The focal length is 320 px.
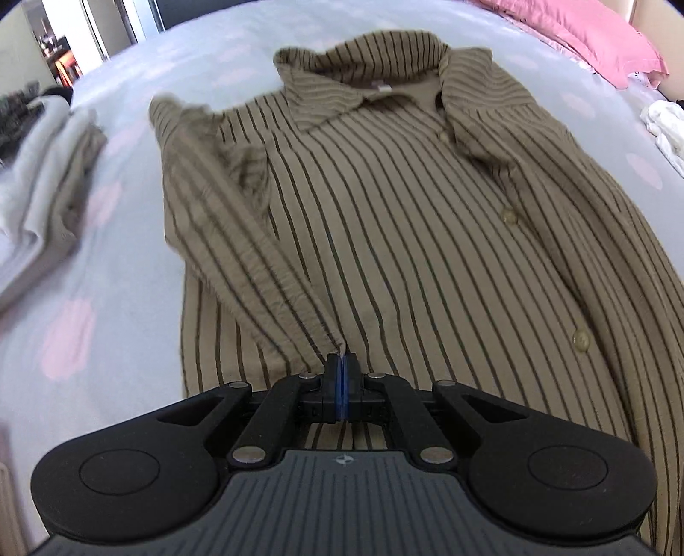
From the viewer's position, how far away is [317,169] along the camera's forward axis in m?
0.233

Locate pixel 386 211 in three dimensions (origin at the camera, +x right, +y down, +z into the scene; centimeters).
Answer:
(2.7, -4.8, 21.0)

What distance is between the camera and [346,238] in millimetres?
198

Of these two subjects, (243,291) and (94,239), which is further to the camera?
(94,239)

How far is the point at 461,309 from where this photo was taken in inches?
6.81

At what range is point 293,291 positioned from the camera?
16.6 centimetres

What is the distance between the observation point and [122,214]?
0.234 meters

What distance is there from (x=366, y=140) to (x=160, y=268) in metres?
0.193

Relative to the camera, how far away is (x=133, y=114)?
13.86 inches

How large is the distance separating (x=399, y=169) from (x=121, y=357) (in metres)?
0.243

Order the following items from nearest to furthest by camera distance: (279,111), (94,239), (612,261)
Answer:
(612,261), (94,239), (279,111)

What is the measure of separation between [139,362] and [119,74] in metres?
0.837

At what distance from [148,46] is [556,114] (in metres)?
1.114

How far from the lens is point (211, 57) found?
0.443m

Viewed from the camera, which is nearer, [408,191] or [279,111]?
[408,191]

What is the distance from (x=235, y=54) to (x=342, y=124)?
1.180 feet

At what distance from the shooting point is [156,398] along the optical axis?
0.506ft

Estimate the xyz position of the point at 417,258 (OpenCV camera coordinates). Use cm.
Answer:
(4.3, -1.5, 19.1)

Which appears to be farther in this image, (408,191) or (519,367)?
(408,191)

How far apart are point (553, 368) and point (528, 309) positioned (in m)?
0.040

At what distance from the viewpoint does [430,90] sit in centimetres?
30.0

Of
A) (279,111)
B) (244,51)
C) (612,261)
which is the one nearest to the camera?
(612,261)

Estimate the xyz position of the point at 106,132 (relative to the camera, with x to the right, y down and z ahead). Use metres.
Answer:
(-0.364, -0.229, 0.339)
